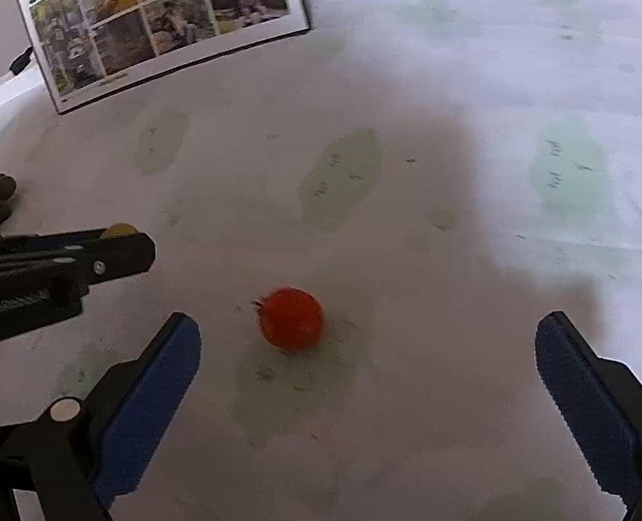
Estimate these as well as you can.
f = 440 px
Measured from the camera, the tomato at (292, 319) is 17.5cm away.
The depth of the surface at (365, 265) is 20.1cm.
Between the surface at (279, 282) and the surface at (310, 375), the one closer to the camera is the surface at (310, 375).
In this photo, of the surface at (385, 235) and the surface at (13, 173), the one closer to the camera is the surface at (385, 235).
